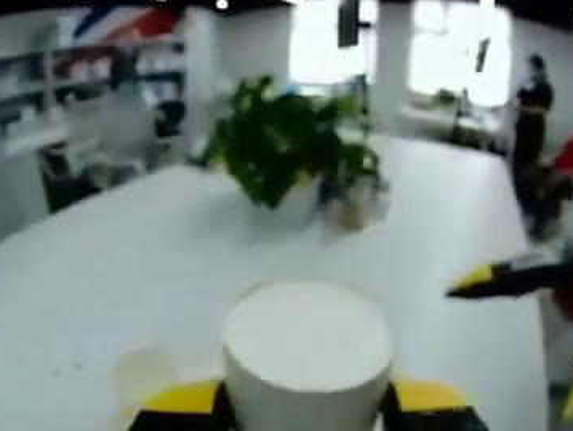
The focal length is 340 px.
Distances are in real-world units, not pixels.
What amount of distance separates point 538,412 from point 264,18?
6.573 metres

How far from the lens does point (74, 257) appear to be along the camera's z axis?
63.7 centimetres

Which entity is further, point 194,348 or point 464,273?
point 464,273

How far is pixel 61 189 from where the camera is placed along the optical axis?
2.245 metres

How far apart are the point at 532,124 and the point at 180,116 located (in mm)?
5098

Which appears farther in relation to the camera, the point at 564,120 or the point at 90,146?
the point at 564,120

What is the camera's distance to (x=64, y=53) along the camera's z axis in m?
3.778

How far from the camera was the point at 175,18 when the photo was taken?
5113mm

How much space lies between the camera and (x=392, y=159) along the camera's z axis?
137.9 centimetres

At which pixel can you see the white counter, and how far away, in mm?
(37,338), 410 mm

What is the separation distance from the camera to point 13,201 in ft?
2.454

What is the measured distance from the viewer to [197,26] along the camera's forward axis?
5.468 meters

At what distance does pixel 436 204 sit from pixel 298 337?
0.945 metres

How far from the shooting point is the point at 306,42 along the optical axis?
5346 millimetres

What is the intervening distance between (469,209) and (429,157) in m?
0.592

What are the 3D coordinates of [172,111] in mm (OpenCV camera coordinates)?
(-1902, -1746, 5286)

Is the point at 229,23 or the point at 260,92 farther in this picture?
the point at 229,23

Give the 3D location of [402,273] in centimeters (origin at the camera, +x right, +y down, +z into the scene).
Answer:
(21.6, 10.6, 60.4)
